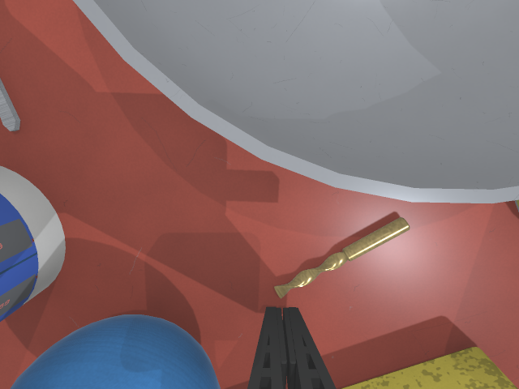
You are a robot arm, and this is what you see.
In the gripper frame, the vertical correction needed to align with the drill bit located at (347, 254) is 2.9 centimeters up.
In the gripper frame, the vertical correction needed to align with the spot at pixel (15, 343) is 2.2 centimeters down.
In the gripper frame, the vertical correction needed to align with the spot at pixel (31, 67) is 10.1 centimeters up.
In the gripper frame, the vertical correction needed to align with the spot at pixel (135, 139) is 7.5 centimeters up.
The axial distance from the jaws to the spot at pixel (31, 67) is 0.6 centimeters.
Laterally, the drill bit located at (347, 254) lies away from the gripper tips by 2.6 centimeters right.
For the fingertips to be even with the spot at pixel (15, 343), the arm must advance 1.2 centimeters.
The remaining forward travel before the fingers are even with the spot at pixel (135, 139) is 0.6 centimeters.
